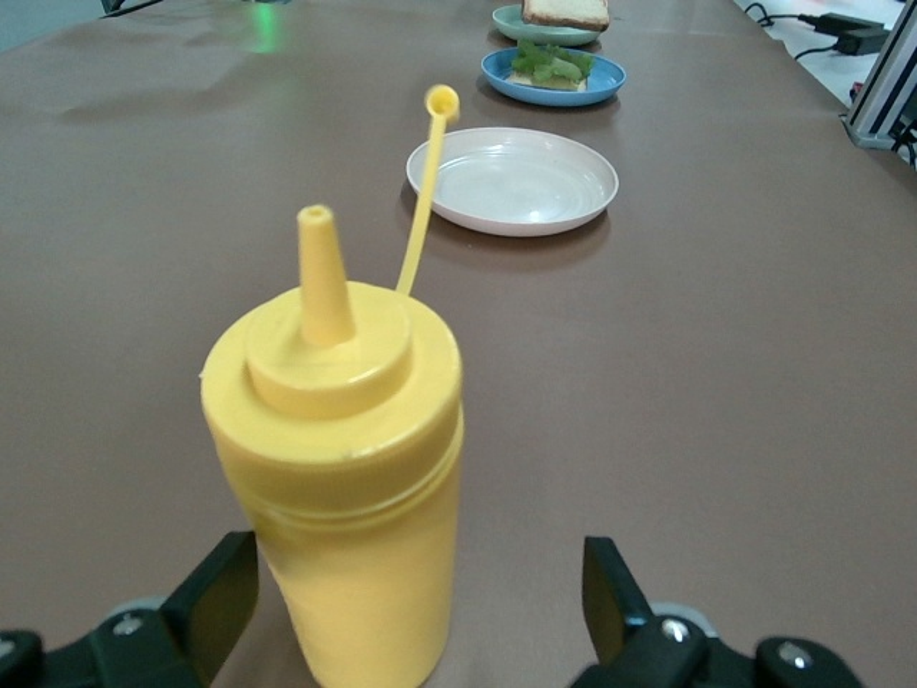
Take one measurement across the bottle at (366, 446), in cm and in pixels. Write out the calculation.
Actual size ≈ 5.7 cm
Edge pixels: (221, 461), (464, 436)
Size in the image = sqrt((464 - 221)^2 + (461 - 436)^2) = 244 px
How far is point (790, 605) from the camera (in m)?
0.255
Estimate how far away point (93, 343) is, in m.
0.364
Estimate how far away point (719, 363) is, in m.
0.373
